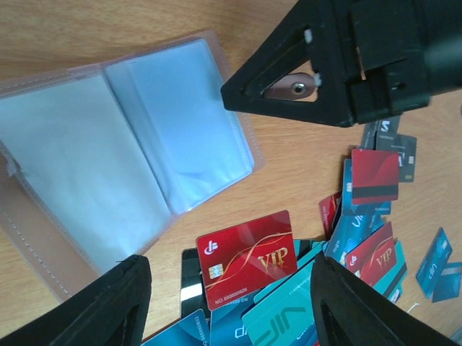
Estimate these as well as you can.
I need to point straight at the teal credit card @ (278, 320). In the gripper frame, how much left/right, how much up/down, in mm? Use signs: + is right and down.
[39, 142]
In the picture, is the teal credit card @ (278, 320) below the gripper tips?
yes
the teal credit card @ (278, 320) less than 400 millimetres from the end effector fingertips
yes
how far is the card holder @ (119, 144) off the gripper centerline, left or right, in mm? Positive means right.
-61
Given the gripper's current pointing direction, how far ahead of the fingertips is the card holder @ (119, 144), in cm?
7.2
